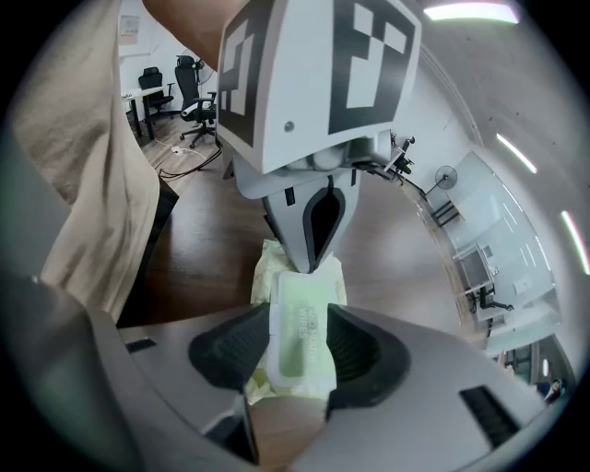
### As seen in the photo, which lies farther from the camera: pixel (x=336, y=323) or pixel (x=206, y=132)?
pixel (x=206, y=132)

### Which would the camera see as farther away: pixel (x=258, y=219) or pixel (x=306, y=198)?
pixel (x=258, y=219)

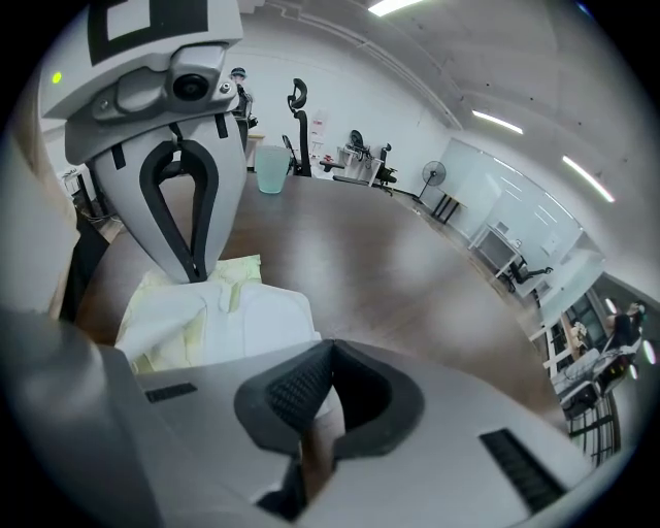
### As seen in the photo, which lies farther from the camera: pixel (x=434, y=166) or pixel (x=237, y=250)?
pixel (x=434, y=166)

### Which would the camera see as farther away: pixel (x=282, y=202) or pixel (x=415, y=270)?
pixel (x=282, y=202)

